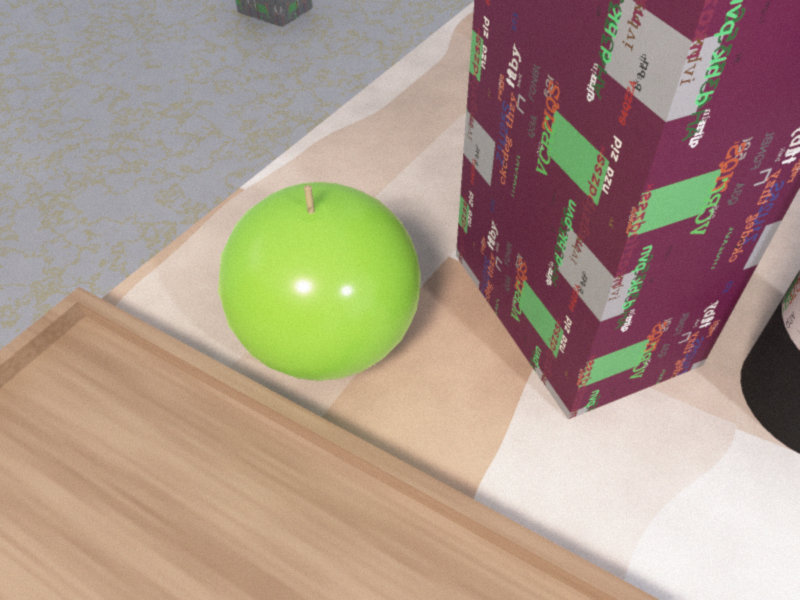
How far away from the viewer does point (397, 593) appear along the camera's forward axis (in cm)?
21.0

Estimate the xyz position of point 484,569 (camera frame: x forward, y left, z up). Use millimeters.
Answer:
(214, -27, -85)

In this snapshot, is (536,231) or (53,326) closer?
(536,231)

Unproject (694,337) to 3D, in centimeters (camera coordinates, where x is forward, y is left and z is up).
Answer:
(24.6, -10.7, -1.4)

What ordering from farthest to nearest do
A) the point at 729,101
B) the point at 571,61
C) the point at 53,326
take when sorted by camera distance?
the point at 53,326 → the point at 571,61 → the point at 729,101

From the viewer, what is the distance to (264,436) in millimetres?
247

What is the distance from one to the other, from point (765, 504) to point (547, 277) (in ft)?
0.35

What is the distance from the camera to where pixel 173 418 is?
0.25m

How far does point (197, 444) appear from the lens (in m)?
0.24

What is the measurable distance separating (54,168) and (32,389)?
1627 millimetres

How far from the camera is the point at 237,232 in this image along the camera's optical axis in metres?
0.24

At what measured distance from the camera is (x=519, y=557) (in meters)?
0.22

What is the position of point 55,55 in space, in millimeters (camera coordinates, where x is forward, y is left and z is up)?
(2047, 1035, 734)

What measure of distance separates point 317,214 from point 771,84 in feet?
0.44

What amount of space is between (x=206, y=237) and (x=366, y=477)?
0.486ft

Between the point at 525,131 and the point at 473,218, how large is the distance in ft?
0.21

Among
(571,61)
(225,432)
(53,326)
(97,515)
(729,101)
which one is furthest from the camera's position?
(53,326)

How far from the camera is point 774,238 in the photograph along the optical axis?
12.49 inches

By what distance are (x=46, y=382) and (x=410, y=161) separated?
201mm

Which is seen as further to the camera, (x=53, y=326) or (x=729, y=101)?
(x=53, y=326)

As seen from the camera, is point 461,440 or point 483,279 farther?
point 483,279

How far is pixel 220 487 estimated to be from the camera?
0.767ft

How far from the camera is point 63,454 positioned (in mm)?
243
